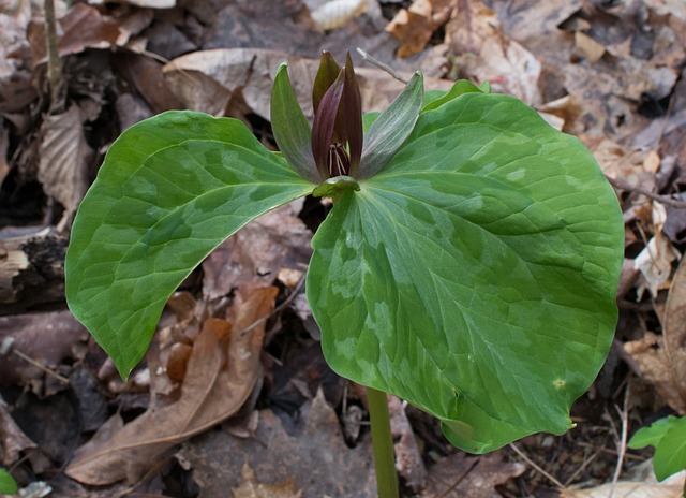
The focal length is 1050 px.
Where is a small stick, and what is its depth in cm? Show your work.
Location: (278, 307)
Edges: (241, 336), (307, 274)
Size in the image = sqrt((307 - 241)^2 + (336 - 274)^2) = 91 px
Actual size: about 3.8 cm
Depth = focal length * actual size / size in the image = 1050 * 3.8 / 91 = 43.8 cm
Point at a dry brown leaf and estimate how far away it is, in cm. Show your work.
Location: (196, 399)
Edges: (85, 483), (276, 294)
Size in the image = sqrt((276 - 85)^2 + (483 - 294)^2) = 269 px
Actual size: about 10.7 cm
Depth = focal length * actual size / size in the image = 1050 * 10.7 / 269 = 41.8 cm
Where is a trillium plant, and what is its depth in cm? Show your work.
Location: (391, 250)
Edges: (91, 190), (614, 293)
Size in the image = sqrt((614 - 91)^2 + (293 - 190)^2) = 533 px
Actual size: about 15.5 cm
Depth = focal length * actual size / size in the image = 1050 * 15.5 / 533 = 30.5 cm
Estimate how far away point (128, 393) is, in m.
0.436
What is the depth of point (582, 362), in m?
0.303
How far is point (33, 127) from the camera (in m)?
0.525
